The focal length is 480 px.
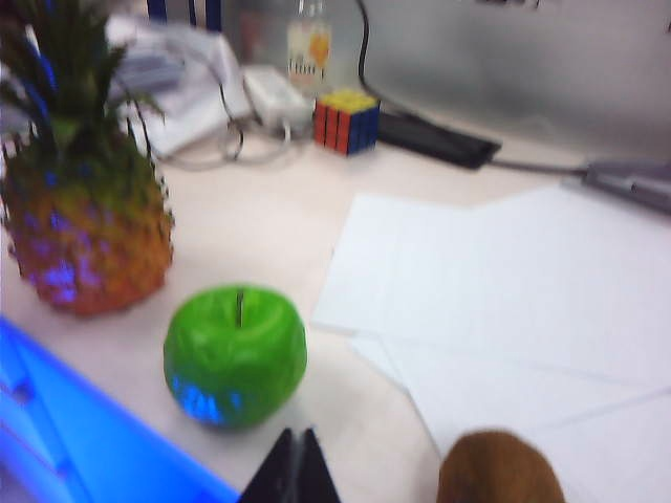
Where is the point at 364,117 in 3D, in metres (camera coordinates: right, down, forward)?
(0.028, -0.160, 0.576)

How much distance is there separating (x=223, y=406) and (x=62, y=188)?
0.156 metres

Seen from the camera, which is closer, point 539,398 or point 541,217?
point 539,398

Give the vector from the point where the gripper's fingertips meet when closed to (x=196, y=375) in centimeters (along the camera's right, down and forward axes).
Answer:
(-6.4, 2.6, 14.4)

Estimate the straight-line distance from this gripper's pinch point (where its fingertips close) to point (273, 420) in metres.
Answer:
0.199

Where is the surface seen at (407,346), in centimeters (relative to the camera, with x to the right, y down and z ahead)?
(4.6, 6.8, 33.6)

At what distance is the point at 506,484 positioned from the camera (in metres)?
0.207

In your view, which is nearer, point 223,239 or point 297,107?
point 223,239

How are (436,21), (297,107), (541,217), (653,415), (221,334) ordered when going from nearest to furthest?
(221,334), (653,415), (541,217), (297,107), (436,21)

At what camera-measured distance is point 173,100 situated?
606 millimetres

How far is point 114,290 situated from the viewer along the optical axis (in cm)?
32.2

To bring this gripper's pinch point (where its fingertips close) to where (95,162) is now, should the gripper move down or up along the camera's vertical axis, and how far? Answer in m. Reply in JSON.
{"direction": "up", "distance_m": 0.088}

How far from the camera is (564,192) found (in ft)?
1.798

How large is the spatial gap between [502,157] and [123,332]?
494 millimetres

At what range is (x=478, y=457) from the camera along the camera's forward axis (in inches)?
8.62

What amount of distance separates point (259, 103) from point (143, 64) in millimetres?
148

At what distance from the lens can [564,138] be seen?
0.646 meters

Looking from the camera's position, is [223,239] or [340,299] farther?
[223,239]

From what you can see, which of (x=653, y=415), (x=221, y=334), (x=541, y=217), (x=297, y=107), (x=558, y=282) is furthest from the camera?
(x=297, y=107)

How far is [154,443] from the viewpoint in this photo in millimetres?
275

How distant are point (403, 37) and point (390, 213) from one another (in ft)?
1.166

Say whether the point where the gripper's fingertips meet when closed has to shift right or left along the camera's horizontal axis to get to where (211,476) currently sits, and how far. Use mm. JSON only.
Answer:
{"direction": "left", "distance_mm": 60}

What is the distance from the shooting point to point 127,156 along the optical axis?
0.298 metres

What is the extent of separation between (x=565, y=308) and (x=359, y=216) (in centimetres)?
20.3

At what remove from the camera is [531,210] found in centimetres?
50.8

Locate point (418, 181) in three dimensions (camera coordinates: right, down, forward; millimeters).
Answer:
(89, -78, 547)

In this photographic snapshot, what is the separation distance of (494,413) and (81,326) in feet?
0.923
